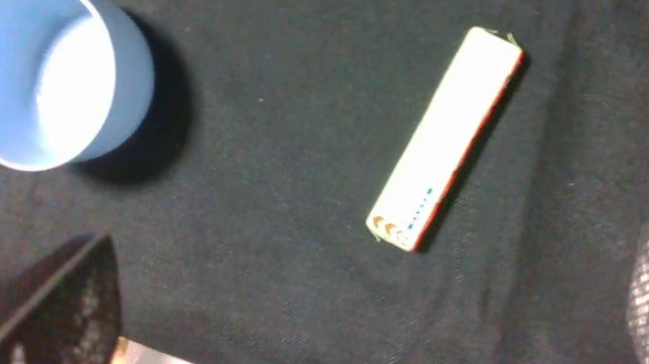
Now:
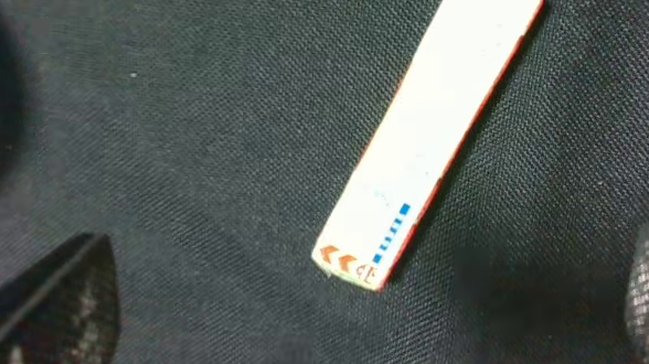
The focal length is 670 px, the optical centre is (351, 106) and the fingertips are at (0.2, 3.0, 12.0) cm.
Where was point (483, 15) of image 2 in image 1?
[483, 61]
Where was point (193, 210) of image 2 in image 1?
[291, 193]
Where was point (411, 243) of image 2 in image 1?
[435, 218]
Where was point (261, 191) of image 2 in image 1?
[336, 182]
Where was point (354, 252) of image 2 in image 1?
[395, 221]
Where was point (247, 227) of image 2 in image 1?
[325, 207]
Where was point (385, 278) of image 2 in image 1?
[416, 242]
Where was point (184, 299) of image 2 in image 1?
[280, 258]
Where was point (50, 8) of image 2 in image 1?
[214, 56]
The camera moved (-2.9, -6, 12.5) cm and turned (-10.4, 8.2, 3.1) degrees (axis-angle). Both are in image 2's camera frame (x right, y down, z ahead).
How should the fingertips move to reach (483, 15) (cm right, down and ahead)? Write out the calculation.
Same point in image 1: (483, 61)
Lens distortion: small
Without the rotation = (483, 61) rotated by (10.4, -8.2, -3.1) degrees = (382, -67)
Parallax in x = 382 - 483 = -101 px
Pixels from centre = 382 - 351 = 31 px
Depth = (focal length · move right - pixels from centre · move ahead) / parallax = (670 · (-2.9) - 31 · 12.5) / (-101) = (-1943 - 387.5) / (-101) = -2330.5 / (-101) = 23.1 cm
Right of the camera = (x - centre x) · depth / focal length = (483 - 351) · 23.1 / 670 = 4.6 cm
Down from the camera = (y - centre y) · depth / focal length = (15 - 106) · 23.1 / 670 = -3.1 cm
From the fingertips = (right, down, depth) - fingertips = (4.6, -3.1, 23.1) - (0.2, 3.0, 12.0) = (4.4, -6.1, 11.1) cm
Between the fingers? no
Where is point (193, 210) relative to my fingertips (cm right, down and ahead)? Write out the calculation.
Same point in image 1: (291, 193)
Lens distortion: small
Without the rotation = (291, 193) rotated by (10.4, -8.2, -3.1) degrees = (195, 77)
Parallax in y = 77 - 210 = -133 px
Pixels from centre = 77 - 106 = -29 px
Depth = (focal length · move down - pixels from centre · move ahead) / parallax = (670 · (-6) - (-29) · 12.5) / (-133) = (-4020 - (-362.5)) / (-133) = -3657.5 / (-133) = 27.5 cm
Right of the camera = (x - centre x) · depth / focal length = (193 - 351) · 27.5 / 670 = -6.5 cm
Down from the camera = (y - centre y) · depth / focal length = (210 - 106) · 27.5 / 670 = 4.3 cm
From the fingertips = (right, down, depth) - fingertips = (-6.5, 4.3, 27.5) - (0.2, 3.0, 12.0) = (-6.7, 1.3, 15.5) cm
Between the fingers? no
